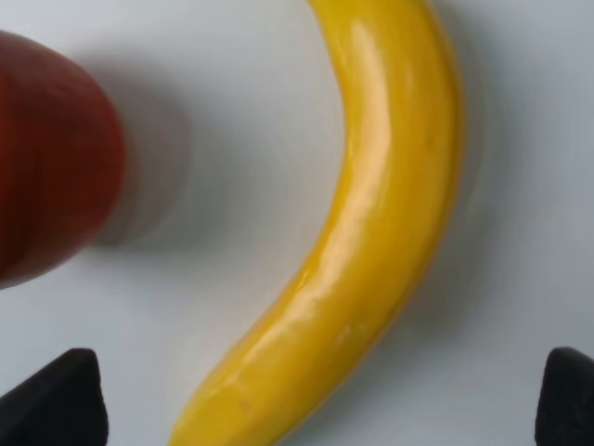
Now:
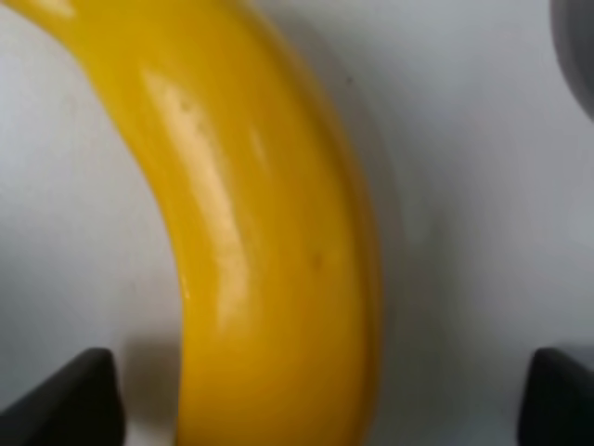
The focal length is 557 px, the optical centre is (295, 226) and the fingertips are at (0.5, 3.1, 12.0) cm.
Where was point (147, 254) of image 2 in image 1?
[299, 124]
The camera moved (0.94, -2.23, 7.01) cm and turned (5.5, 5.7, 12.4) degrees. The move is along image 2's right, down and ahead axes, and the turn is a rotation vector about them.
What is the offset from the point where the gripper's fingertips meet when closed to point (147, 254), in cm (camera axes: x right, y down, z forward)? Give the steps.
In image 1: (299, 124)
Lens distortion: small
With the camera's turn undone = (299, 124) rotated by (-5.5, -5.7, -12.4) degrees = (228, 185)
Shift in x = 228 − 147 = 81 px
Pixels from centre = 228 − 295 = -67 px
Depth = (focal length × move right − pixels from centre × move ahead) ÷ shift = (557 × 0.94 − (-67) × 7.01) ÷ 81 = (523.58 − (-469.67)) ÷ 81 = 993.25 ÷ 81 = 12.3 cm
Right of the camera = (x − centre x) × depth ÷ focal length = (147 − 295) × 12.3 ÷ 557 = -3.3 cm
Down from the camera = (y − centre y) × depth ÷ focal length = (254 − 226) × 12.3 ÷ 557 = 0.6 cm
Offset = (right, down, depth) − fingertips = (-3.3, 0.6, 12.3) − (0.5, 3.1, 12.0) = (-3.8, -2.5, 0.3) cm
Would the fingertips close on that exact spot? no
